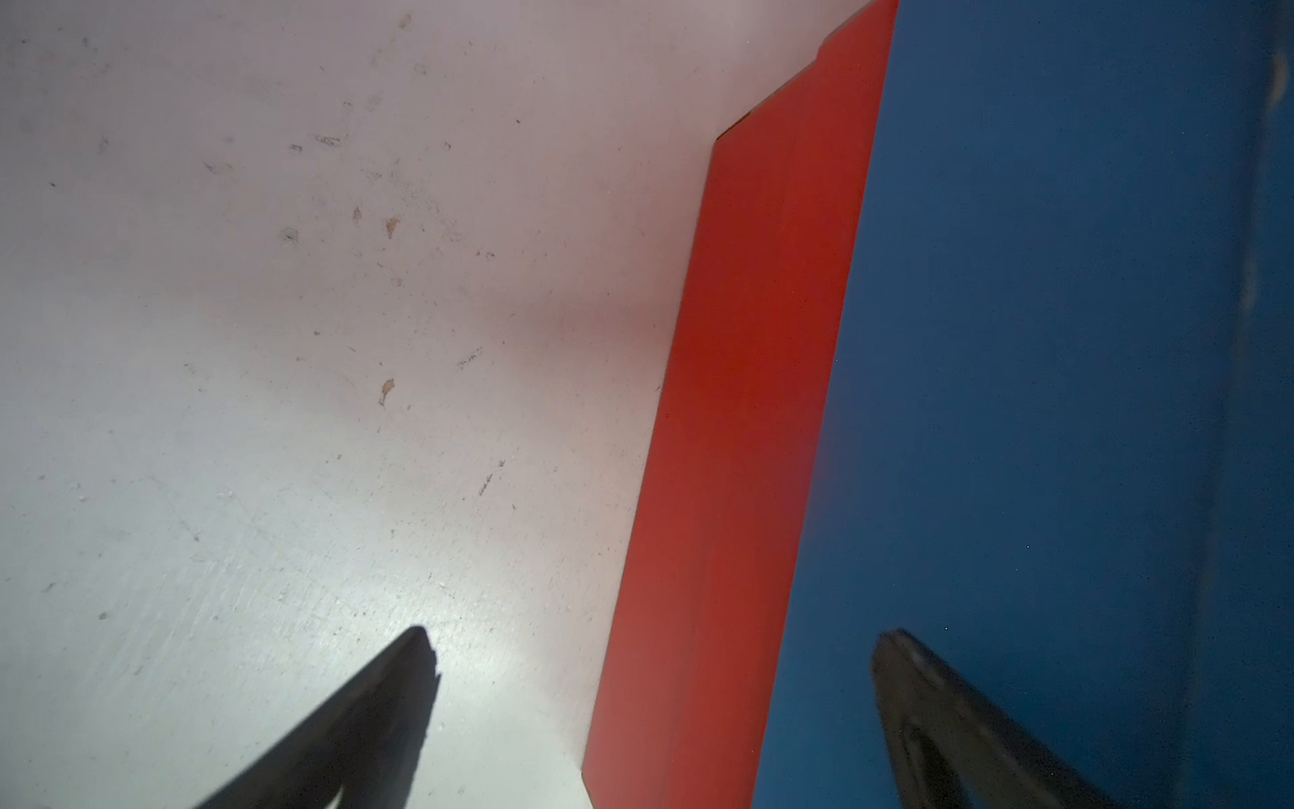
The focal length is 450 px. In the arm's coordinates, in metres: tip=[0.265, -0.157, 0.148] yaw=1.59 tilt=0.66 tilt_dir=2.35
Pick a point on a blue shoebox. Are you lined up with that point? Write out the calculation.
Blue shoebox: pixel (1049, 350)
Going straight down, the gripper lands at: (509, 505)
Gap right in the image ≈ 0.070 m
Gap up in the image ≈ 0.060 m
Image right, in the arm's axes = (cos(yaw), sin(yaw)) = (cos(1.59), sin(1.59)) = (-0.019, 1.000)
Image up, in the arm's axes = (-sin(yaw), cos(yaw)) = (-1.000, -0.019)
Move = gap right × image right + gap up × image up = 0.070 × (-0.019, 1.000) + 0.060 × (-1.000, -0.019) = (-0.061, 0.069) m
New position = tip + move = (0.265, -0.157) + (-0.061, 0.069) = (0.204, -0.088) m
Distance to move = √((-0.061)² + 0.069²) = 0.092 m
Lined up (within 0.02 m)? 0.092 ≥ 0.02, so no
